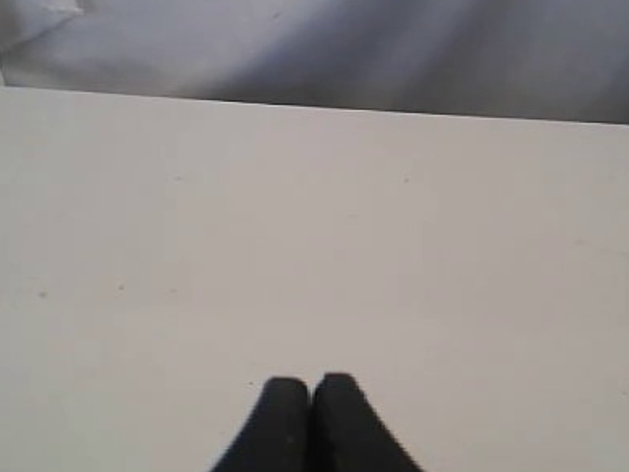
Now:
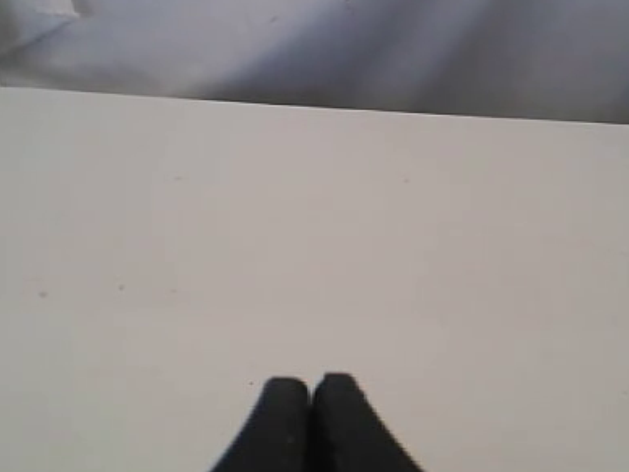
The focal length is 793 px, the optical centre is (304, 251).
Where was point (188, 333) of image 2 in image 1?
[189, 332]
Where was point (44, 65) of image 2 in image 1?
[48, 60]
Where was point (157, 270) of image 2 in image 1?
[158, 269]
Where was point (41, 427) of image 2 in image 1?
[42, 426]
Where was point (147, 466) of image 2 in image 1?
[148, 465]
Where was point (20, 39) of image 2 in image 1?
[23, 35]
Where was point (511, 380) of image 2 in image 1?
[511, 379]
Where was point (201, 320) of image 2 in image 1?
[202, 319]
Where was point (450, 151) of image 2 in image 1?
[452, 147]
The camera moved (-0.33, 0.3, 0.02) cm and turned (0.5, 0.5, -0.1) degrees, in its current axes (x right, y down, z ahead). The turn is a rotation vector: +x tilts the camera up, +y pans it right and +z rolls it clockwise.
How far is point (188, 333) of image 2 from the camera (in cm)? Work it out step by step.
Match in image 1: (189, 332)
Lens distortion: small
With the camera's turn undone = (189, 332) rotated by (-0.5, -0.5, 0.1) degrees = (182, 339)
Disparity in x = 182 − 188 = -6 px, too small to triangulate
Depth ≈ 41.9 cm
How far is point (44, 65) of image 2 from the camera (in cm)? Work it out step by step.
Match in image 1: (48, 60)
Lens distortion: small
With the camera's turn undone = (48, 60) rotated by (-0.5, -0.5, 0.1) degrees = (41, 66)
Disparity in x = 41 − 44 = -3 px, too small to triangulate
Depth ≈ 83.7 cm
